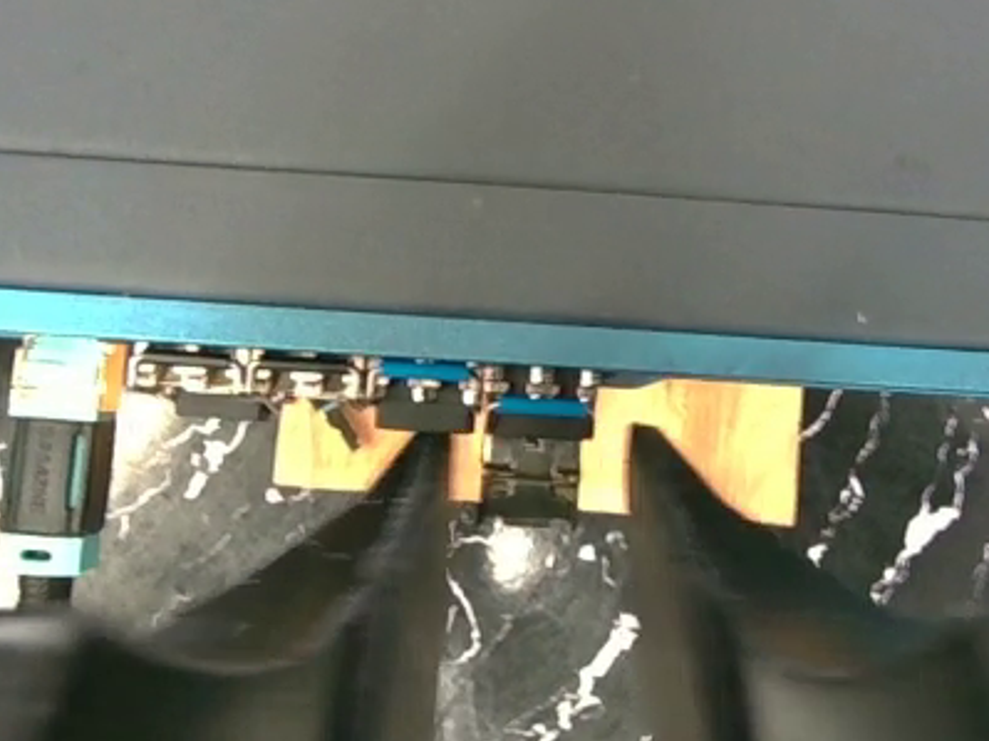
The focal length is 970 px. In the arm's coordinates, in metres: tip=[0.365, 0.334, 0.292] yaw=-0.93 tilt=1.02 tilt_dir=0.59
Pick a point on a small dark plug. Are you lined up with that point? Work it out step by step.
Small dark plug: pixel (539, 486)
Spot straight below the gripper: (541, 446)
Error right in the picture ≈ -0.001 m
Error up in the picture ≈ -0.006 m
Picture right, in the arm's axes = (cos(yaw), sin(yaw)) = (cos(-0.93), sin(-0.93)) = (0.598, -0.802)
Picture up, in the arm's axes = (-sin(yaw), cos(yaw)) = (0.802, 0.598)
Move = error right × picture right + error up × picture up = -0.001 × (0.598, -0.802) + (-0.006) × (0.802, 0.598) = (-0.005, -0.003) m
Target = tip + move = (0.365, 0.334) + (-0.005, -0.003) = (0.360, 0.331) m
Distance to move = √((-0.005)² + (-0.003)²) = 0.006 m
Lined up (within 0.02 m)? 0.006 < 0.02, so yes
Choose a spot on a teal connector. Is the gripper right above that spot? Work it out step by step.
Teal connector: pixel (55, 462)
Spot straight below the gripper: (541, 446)
Error right in the picture ≈ -0.065 m
Error up in the picture ≈ -0.002 m
Picture right, in the arm's axes = (cos(yaw), sin(yaw)) = (cos(-0.93), sin(-0.93)) = (0.598, -0.802)
Picture up, in the arm's axes = (-sin(yaw), cos(yaw)) = (0.802, 0.598)
Move = error right × picture right + error up × picture up = -0.065 × (0.598, -0.802) + (-0.002) × (0.802, 0.598) = (-0.040, 0.051) m
Target = tip + move = (0.365, 0.334) + (-0.040, 0.051) = (0.325, 0.385) m
Distance to move = √((-0.040)² + 0.051²) = 0.065 m
Lined up (within 0.02 m)? 0.065 ≥ 0.02, so no
